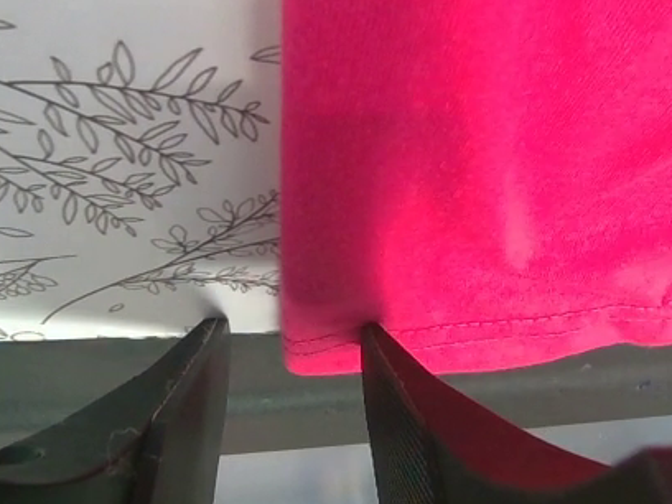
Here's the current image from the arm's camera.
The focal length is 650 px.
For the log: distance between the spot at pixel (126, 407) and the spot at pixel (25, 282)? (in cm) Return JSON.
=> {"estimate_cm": 4.5}
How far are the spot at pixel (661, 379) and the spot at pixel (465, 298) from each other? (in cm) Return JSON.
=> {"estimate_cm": 16.5}
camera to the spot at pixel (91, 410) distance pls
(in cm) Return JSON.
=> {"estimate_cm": 8.7}
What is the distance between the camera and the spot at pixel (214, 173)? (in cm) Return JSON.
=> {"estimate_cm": 9.9}
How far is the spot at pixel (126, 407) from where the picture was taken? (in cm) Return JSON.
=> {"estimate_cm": 8.8}
